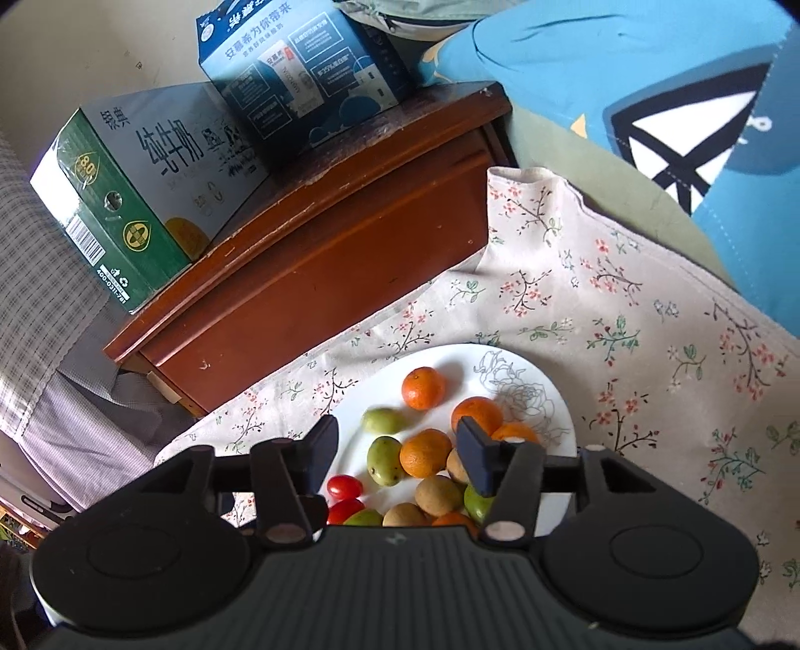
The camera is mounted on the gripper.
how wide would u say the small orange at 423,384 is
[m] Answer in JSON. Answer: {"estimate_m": 0.033}
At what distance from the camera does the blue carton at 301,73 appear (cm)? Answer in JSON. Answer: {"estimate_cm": 40.3}
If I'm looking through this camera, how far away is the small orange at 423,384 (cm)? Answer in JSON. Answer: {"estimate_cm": 27.2}
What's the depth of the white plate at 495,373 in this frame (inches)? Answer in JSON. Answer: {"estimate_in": 10.5}
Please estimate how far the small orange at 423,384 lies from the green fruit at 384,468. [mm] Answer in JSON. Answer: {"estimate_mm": 68}
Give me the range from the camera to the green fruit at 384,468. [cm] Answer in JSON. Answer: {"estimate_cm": 23.9}
